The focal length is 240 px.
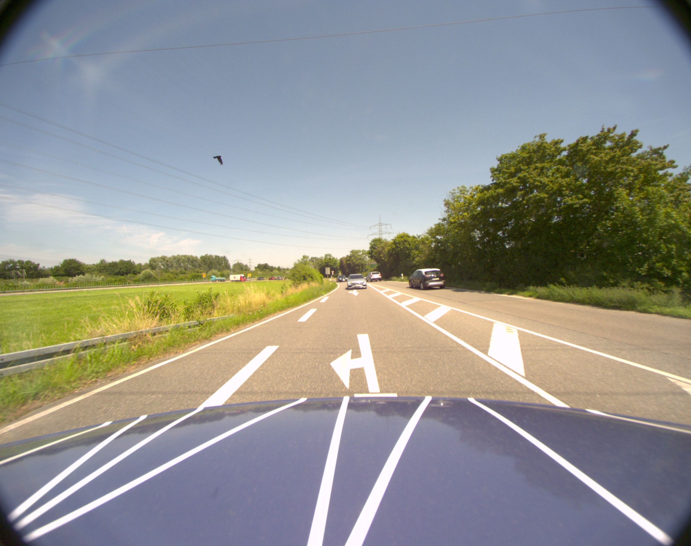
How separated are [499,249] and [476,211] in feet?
10.7

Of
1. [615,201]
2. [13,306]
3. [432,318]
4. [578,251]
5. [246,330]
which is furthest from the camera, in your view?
[13,306]

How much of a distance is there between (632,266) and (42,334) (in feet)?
95.6

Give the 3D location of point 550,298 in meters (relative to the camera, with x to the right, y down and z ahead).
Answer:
(8.75, 0.99, 10.41)

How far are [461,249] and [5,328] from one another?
33236 mm

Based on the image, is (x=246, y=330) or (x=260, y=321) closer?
(x=246, y=330)

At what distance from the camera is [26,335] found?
13537 millimetres

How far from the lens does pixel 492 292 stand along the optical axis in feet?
46.4

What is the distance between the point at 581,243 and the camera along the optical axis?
36.2ft

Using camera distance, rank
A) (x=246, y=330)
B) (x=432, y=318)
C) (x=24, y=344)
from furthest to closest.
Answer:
(x=24, y=344) → (x=432, y=318) → (x=246, y=330)

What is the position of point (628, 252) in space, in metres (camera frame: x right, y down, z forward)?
(10.88, -0.90, 9.36)

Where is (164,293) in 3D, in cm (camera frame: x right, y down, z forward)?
(-3419, 335, 4548)

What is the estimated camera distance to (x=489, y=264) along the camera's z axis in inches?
713

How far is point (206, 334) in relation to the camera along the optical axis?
6368 mm

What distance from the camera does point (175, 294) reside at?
4385cm

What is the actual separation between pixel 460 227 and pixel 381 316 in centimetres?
1363

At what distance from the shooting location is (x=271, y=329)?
7.56 m

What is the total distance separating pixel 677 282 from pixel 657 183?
412 centimetres

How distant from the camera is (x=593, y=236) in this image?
1070 centimetres

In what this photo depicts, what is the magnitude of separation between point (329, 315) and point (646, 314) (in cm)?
993

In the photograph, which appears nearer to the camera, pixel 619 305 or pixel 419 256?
pixel 619 305

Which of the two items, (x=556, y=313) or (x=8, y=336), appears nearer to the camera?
(x=556, y=313)

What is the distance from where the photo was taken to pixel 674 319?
6.54 meters
